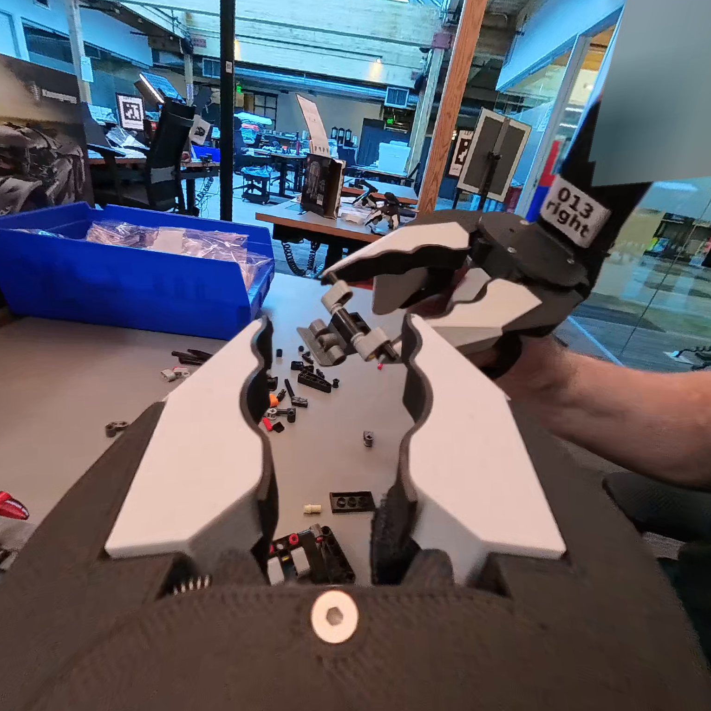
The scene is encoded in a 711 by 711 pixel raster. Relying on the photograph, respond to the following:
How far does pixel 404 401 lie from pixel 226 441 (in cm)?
5.3

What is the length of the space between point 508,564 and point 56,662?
64 millimetres

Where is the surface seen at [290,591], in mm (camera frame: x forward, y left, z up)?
(51, 9, -33)

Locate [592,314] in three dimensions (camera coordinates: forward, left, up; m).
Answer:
(3.476, -2.110, 0.355)

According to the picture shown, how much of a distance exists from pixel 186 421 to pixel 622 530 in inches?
3.42

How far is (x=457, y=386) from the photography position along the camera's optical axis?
97mm

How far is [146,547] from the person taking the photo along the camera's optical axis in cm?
5.9

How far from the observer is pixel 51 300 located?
1.360ft

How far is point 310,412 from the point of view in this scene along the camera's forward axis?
360mm

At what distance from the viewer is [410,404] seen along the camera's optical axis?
0.110 m

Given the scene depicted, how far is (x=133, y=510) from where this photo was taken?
0.064 metres

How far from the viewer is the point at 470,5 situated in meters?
3.186

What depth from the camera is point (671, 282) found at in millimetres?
3934

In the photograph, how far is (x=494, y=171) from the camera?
164.8 cm

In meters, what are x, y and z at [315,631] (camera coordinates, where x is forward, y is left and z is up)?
(0.048, 0.005, -0.036)

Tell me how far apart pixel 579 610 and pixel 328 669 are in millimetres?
37

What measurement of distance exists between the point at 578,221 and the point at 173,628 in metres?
0.270
